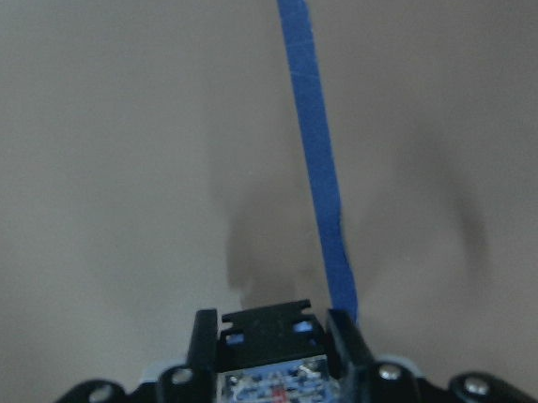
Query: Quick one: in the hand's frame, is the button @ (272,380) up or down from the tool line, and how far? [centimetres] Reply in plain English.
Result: According to the wrist camera, the button @ (272,380) sits relative to the claw's center line at 0.2 cm down.
